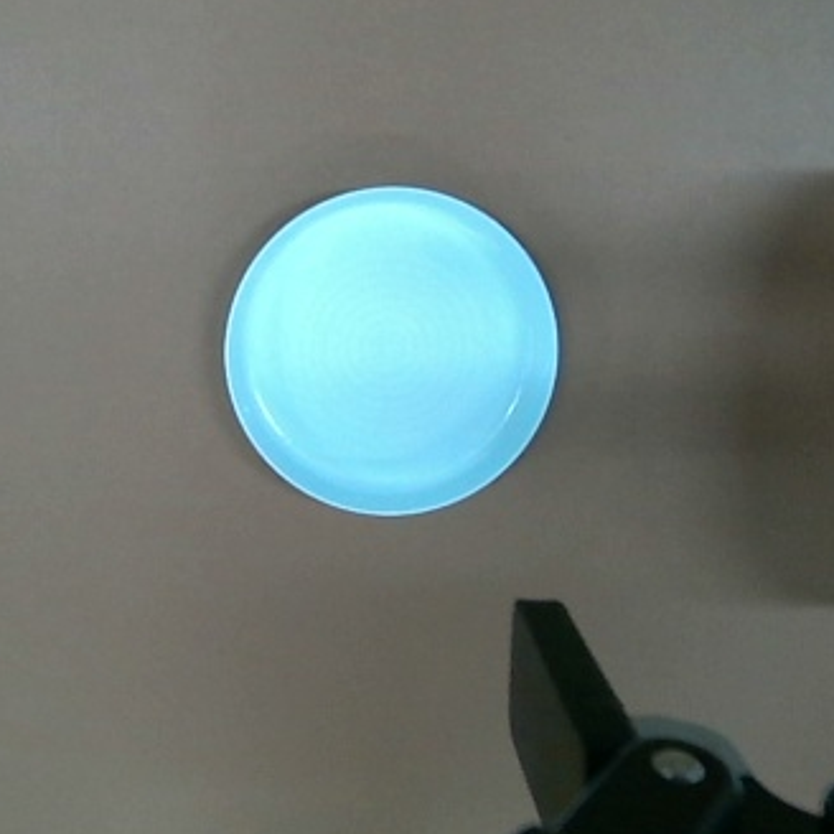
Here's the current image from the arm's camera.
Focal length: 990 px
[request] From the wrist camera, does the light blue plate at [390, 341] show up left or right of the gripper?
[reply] right
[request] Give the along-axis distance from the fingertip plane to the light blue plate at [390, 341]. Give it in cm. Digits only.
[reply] 40.2
